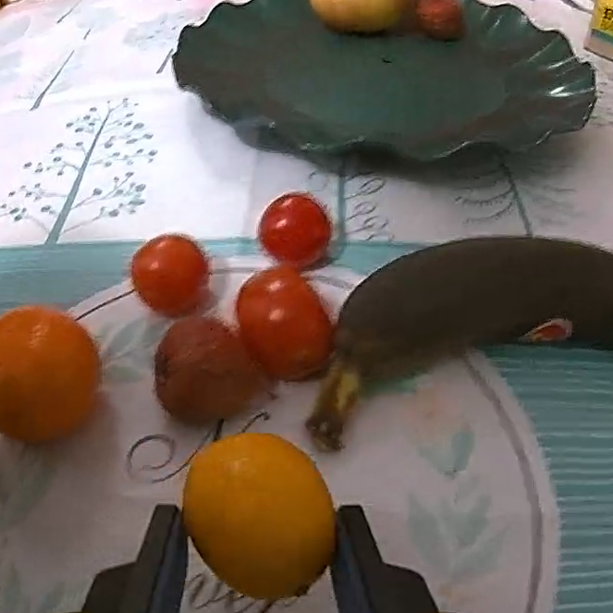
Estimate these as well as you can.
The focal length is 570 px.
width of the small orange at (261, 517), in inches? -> Around 1.2 in across.
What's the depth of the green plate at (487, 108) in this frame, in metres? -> Approximately 0.262 m.
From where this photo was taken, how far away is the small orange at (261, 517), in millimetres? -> It's 106 mm away.
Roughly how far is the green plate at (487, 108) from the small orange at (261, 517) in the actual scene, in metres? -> It's about 0.261 m.
